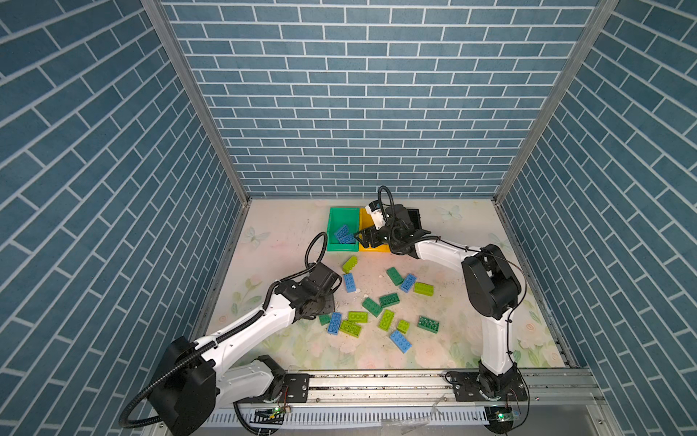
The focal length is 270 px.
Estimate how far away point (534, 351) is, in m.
0.82
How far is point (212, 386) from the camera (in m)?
0.41
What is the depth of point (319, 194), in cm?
126.0
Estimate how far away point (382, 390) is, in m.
0.77
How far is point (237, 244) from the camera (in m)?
1.07
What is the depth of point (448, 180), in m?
1.20
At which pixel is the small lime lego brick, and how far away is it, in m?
(403, 326), 0.853 m
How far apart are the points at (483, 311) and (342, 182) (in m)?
0.82
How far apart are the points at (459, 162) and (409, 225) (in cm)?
51.2
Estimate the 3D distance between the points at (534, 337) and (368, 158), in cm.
85.6
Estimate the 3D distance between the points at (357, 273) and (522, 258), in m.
0.68
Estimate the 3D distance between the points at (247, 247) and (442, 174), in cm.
87.9
